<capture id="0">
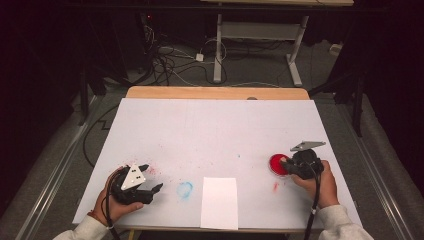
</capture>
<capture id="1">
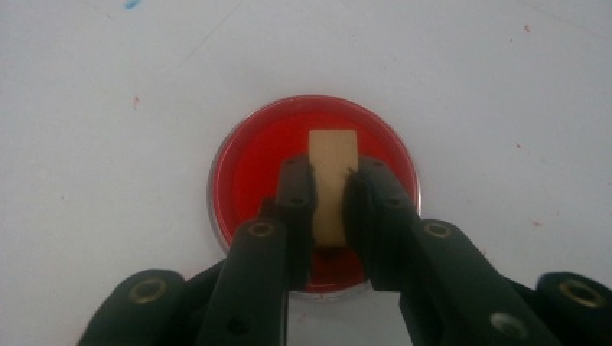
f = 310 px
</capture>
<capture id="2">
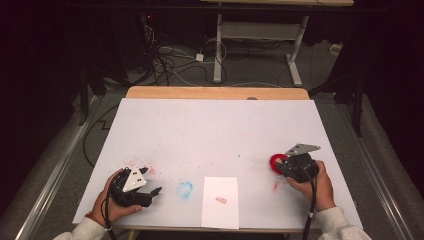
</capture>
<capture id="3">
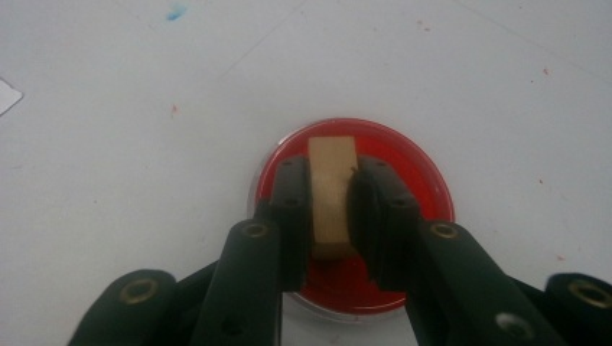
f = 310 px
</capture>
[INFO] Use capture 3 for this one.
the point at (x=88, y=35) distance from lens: 15.4 centimeters
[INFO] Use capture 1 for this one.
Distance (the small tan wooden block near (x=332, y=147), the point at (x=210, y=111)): 7.1 centimeters
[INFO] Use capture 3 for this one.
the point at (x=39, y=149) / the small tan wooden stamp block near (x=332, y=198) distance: 12.6 centimeters
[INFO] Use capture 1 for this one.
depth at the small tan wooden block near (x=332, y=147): 9.5 centimeters
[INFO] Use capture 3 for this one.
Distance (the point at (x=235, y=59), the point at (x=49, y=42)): 8.9 centimeters
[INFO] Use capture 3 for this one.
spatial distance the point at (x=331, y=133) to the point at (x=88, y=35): 13.2 centimeters
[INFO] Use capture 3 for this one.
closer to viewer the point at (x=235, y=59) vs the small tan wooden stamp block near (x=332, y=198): the small tan wooden stamp block near (x=332, y=198)
